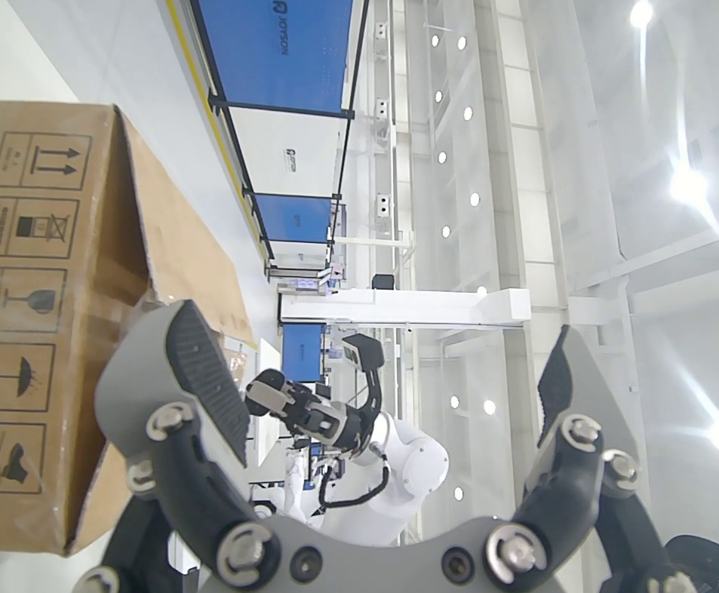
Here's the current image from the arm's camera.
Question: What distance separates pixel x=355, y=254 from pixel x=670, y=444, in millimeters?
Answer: Around 5347 mm.

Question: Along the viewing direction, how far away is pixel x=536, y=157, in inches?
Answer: Around 202.9 in.

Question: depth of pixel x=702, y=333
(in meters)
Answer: Around 3.116 m.

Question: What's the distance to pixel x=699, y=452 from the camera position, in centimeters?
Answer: Around 297.4 cm.

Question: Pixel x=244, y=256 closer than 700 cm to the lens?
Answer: Yes.

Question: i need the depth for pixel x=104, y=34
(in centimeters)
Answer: Around 150.5 cm.

